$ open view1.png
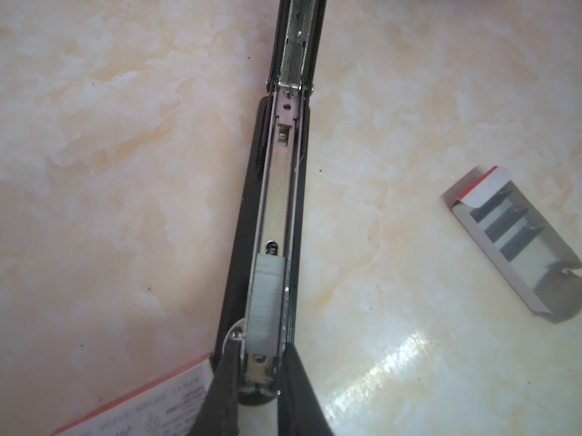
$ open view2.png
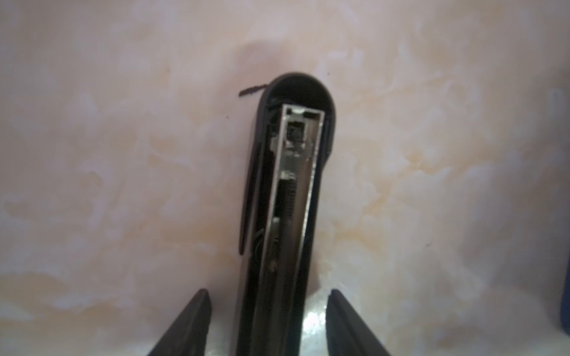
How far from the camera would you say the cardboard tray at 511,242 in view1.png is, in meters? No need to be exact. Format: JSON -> {"result_m": 0.16}
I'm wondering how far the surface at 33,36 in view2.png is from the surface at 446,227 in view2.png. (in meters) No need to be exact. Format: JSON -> {"result_m": 0.20}
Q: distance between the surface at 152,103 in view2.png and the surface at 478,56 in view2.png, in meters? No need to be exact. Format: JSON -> {"result_m": 0.16}
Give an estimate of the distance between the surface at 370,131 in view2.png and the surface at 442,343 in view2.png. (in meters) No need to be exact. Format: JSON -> {"result_m": 0.11}
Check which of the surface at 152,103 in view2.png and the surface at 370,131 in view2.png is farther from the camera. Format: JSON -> {"result": "surface at 370,131 in view2.png"}
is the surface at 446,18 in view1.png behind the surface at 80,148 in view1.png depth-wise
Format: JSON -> {"result": true}
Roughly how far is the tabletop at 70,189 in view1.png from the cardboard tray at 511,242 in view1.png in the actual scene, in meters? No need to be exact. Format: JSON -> {"result_m": 0.25}
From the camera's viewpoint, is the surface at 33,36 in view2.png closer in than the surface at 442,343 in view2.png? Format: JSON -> {"result": true}
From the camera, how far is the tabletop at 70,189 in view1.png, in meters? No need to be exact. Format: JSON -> {"result_m": 0.12}
